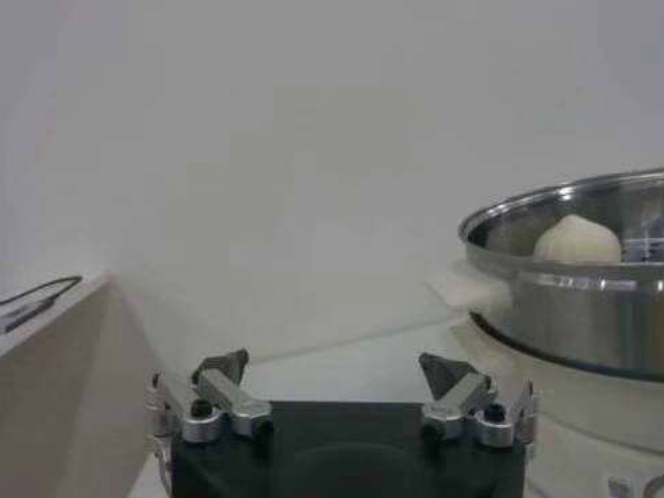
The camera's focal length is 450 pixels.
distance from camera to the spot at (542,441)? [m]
It's about 0.350 m away.
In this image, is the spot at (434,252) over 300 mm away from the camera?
Yes.
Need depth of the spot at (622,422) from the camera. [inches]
11.3 in from the camera.
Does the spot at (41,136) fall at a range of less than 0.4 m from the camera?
No.
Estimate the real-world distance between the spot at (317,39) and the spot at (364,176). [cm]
Straight line: 20.4 cm.
